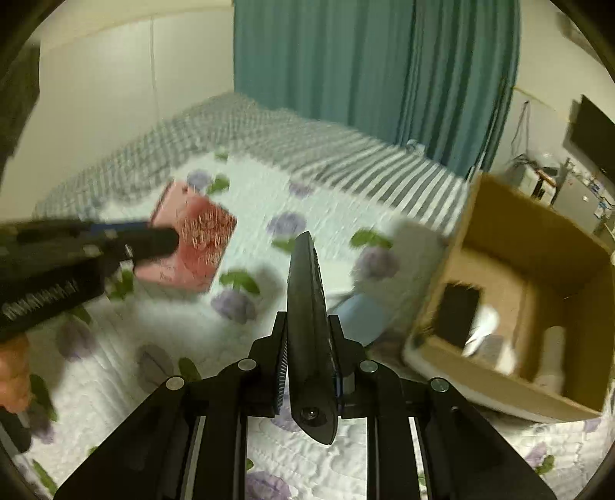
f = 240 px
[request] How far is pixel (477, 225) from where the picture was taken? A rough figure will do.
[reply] About 23 centimeters
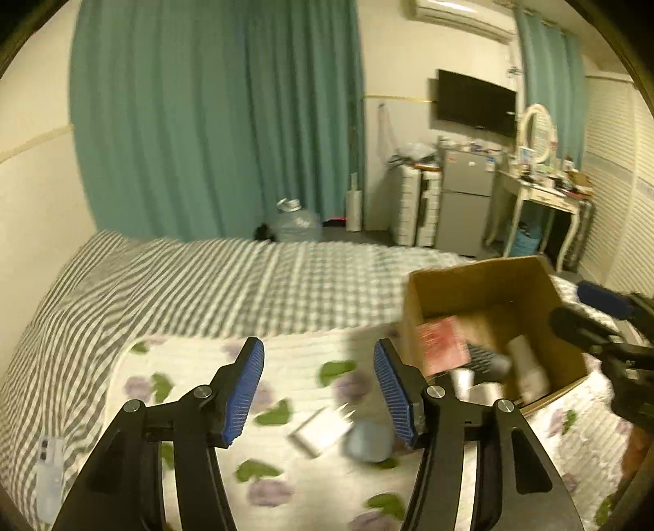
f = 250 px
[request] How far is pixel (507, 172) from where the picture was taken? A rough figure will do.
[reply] About 140 centimeters
